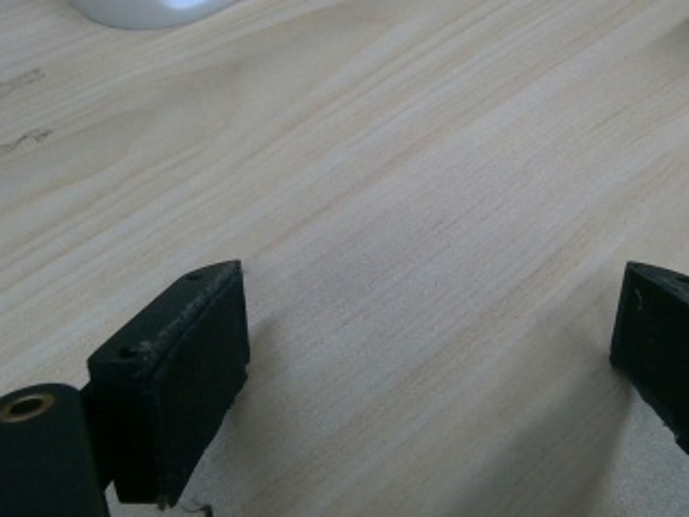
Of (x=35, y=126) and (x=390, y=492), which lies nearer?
(x=390, y=492)

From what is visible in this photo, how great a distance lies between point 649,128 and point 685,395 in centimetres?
9.1

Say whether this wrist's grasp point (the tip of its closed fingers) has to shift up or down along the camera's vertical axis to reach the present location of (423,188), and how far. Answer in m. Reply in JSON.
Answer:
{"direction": "up", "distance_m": 0.026}

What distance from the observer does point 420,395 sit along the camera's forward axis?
0.330 feet

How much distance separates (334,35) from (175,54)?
52mm

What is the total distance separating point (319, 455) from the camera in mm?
97

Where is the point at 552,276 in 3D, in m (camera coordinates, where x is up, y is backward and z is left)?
(-0.004, -0.110, -0.051)

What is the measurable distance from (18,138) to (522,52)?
0.509 ft

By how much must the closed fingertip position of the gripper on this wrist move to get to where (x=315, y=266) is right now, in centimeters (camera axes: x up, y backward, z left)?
(0.6, -0.5, 2.8)

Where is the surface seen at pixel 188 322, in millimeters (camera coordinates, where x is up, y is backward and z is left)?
(-10, -73, 23)

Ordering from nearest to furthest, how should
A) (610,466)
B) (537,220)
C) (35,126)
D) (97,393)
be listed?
(97,393), (610,466), (537,220), (35,126)

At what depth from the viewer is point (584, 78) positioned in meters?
0.139

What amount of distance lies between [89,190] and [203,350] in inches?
3.21

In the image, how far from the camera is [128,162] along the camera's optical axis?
137mm

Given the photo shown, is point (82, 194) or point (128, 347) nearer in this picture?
point (128, 347)

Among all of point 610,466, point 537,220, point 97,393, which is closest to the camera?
point 97,393

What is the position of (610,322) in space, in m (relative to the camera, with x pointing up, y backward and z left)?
(-0.015, -0.103, -0.062)

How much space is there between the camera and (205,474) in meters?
0.098

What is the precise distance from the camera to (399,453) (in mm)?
96

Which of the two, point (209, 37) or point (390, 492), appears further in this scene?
point (209, 37)

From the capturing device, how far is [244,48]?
15.6cm

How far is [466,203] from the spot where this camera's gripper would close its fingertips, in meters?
0.027

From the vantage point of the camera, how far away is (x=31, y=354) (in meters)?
0.114

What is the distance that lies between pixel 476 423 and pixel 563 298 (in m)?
0.036

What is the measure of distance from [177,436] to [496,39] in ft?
0.483

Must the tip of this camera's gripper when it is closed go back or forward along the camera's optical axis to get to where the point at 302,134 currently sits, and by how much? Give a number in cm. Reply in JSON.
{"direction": "forward", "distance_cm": 2.5}

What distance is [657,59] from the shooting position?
0.462ft
